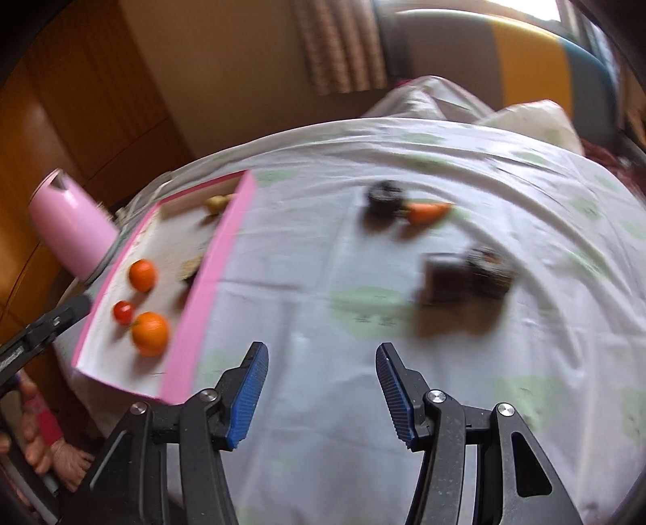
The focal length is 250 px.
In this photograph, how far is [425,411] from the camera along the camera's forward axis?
2.80 inches

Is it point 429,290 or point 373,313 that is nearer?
point 429,290

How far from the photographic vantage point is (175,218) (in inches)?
13.39

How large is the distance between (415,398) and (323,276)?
0.140 metres

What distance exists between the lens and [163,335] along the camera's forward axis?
181mm

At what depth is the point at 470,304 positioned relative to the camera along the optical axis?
153 millimetres

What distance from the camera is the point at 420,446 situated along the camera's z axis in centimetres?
6.1

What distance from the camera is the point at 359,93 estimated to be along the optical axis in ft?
2.951

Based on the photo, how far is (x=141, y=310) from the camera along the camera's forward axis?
0.231m

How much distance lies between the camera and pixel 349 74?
0.742 m

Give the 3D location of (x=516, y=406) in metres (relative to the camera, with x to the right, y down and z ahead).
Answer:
(0.119, 0.076, 0.101)

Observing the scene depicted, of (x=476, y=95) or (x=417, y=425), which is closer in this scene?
(x=417, y=425)

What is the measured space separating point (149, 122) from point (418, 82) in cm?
154.5

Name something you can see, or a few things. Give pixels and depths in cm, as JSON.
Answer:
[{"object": "blurred dark stubby cut chunk", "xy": [468, 275], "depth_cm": 13.9}, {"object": "small smooth orange carrot", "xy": [428, 212], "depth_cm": 20.4}, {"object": "desk", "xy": [323, 283], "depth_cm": 19.9}]

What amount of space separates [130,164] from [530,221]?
1.682 m

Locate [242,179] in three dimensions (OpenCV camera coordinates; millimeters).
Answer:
(-101, -132, 290)

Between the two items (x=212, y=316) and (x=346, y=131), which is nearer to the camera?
(x=212, y=316)

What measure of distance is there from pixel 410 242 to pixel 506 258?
0.089 meters
